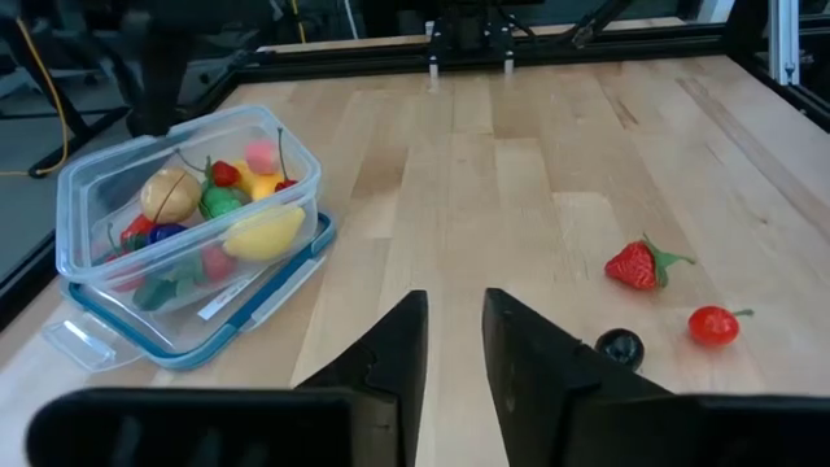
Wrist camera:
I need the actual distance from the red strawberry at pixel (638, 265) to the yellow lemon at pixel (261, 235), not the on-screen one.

Estimated: 0.259m.

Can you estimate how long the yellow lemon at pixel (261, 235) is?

That's around 0.055m.

